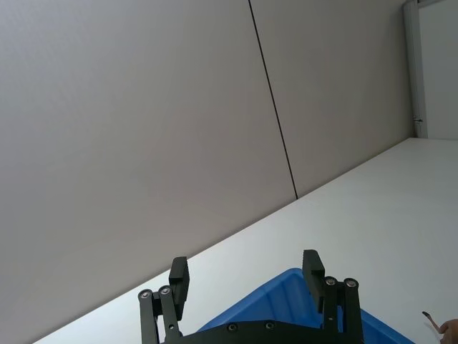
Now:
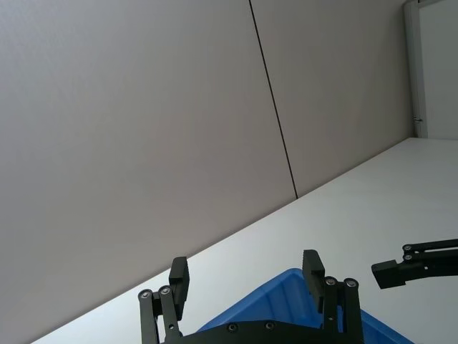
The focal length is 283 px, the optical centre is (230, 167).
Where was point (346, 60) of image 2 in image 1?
[346, 60]
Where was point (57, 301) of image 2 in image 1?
[57, 301]
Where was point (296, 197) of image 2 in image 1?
[296, 197]
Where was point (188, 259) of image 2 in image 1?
[188, 259]
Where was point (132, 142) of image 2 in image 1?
[132, 143]
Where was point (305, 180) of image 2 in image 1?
[305, 180]
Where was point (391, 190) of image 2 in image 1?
[392, 190]
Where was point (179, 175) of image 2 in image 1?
[180, 176]
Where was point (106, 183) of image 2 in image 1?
[107, 183]
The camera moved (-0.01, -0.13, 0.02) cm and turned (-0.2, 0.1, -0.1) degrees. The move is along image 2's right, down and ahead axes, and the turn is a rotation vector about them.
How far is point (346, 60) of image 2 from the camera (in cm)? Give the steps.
Same point in image 1: (346, 60)
Lens distortion: small
Corrected for the turn = (346, 60) rotated by (0.2, -0.1, 0.1) degrees = (346, 59)
Shift in y = 59 - 60 = -1 px, too small to triangulate
Depth by eye: about 66.1 cm
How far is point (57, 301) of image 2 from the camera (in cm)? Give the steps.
Same point in image 1: (57, 301)
Lens distortion: small
Corrected for the turn = (57, 301) rotated by (0.2, -0.1, 0.1) degrees = (56, 300)
Shift in x = 56 - 57 = -1 px, too small to triangulate
Depth by eye: about 46.5 cm
